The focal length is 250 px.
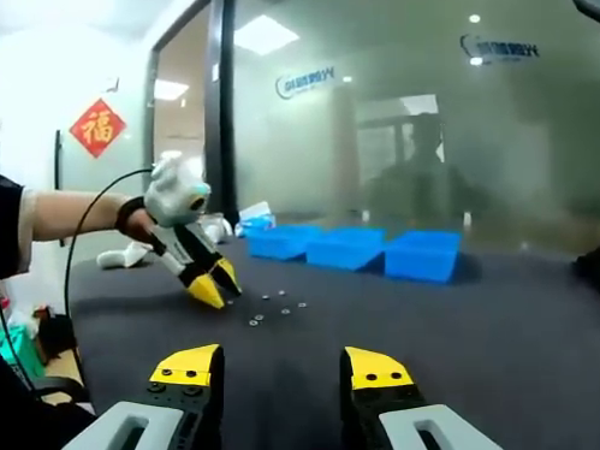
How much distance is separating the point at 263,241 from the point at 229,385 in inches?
15.98

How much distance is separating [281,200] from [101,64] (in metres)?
1.81

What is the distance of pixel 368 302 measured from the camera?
0.31m

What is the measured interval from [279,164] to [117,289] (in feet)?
2.22

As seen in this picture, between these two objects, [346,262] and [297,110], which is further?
[297,110]

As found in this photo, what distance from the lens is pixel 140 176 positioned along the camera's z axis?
1.55 meters

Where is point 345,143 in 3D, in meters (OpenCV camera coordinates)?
(0.139, -0.242, 0.728)

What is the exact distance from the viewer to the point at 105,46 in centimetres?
114.6

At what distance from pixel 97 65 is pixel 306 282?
2.10 m

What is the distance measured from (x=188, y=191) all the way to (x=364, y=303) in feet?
0.85

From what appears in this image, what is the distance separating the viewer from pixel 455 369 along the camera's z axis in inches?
5.98

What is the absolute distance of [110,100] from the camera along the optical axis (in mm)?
1288

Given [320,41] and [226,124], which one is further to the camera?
[226,124]

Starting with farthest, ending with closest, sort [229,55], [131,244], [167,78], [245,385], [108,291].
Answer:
[167,78]
[229,55]
[131,244]
[108,291]
[245,385]

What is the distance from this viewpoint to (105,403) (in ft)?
0.36

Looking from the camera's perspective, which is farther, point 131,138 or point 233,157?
point 131,138

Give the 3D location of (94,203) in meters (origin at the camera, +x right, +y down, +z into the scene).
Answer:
(-0.286, -0.031, 0.270)

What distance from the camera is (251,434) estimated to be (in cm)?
11.3

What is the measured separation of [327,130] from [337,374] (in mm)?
715

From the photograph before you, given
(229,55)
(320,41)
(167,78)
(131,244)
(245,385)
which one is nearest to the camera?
(245,385)

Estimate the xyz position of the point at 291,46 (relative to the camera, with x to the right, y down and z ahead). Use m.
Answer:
(-0.020, -0.660, 0.773)

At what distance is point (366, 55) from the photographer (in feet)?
2.06

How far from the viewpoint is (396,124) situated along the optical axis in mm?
624
